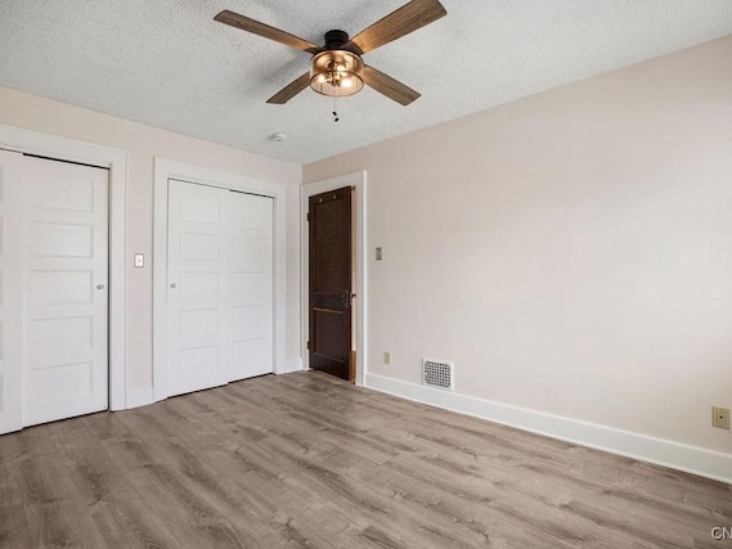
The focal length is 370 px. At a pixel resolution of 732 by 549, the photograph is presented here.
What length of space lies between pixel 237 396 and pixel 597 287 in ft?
10.5

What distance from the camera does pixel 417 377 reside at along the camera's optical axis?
3.55 meters

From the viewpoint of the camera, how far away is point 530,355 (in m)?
2.91

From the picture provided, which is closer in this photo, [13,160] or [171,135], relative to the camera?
[13,160]

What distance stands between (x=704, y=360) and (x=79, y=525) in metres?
3.49

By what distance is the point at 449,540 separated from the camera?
168 cm

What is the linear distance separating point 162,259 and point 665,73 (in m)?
4.06

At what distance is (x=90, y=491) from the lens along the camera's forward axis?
1.98m

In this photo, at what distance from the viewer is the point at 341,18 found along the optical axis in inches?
77.8

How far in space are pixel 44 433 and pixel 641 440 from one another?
4142mm

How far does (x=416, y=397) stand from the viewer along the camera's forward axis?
3.54m

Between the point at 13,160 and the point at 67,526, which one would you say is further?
the point at 13,160

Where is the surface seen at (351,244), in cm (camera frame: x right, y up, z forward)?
(-16, 32, 406)

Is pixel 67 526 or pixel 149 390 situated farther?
pixel 149 390

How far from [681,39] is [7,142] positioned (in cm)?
450

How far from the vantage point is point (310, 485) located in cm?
209

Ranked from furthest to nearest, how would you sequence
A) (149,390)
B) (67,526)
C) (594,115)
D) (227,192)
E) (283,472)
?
(227,192), (149,390), (594,115), (283,472), (67,526)

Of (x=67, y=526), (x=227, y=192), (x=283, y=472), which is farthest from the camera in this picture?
(x=227, y=192)

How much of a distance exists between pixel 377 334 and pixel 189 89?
8.91ft

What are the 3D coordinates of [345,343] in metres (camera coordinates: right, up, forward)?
(-0.24, -0.77, 4.10)

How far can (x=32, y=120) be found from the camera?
2.73m

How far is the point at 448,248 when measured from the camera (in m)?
3.35

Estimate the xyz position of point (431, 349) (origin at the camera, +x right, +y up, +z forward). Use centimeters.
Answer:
(60, -69, 346)
